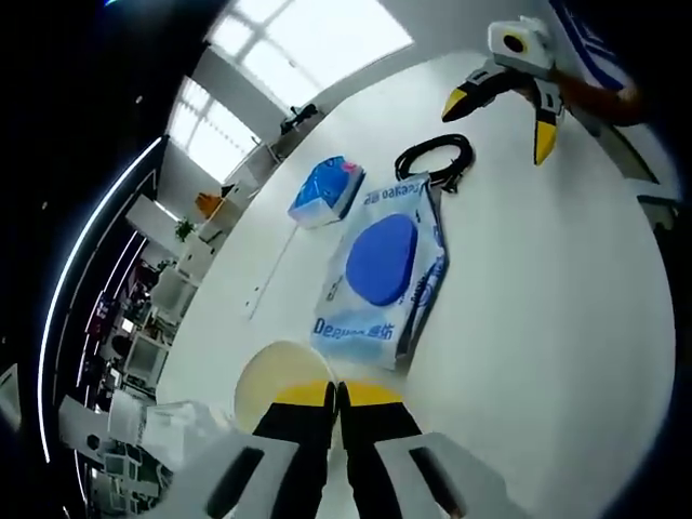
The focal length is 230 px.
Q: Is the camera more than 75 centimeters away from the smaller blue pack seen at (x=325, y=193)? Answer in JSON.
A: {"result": false}
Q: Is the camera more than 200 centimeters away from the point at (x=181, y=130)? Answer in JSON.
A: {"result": true}
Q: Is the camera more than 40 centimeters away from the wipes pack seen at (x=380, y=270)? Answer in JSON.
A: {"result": false}
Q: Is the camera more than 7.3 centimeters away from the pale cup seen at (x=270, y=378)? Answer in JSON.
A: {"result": true}
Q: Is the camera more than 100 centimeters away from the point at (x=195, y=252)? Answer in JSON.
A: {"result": true}
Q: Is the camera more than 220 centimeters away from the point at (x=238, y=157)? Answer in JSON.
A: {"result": true}
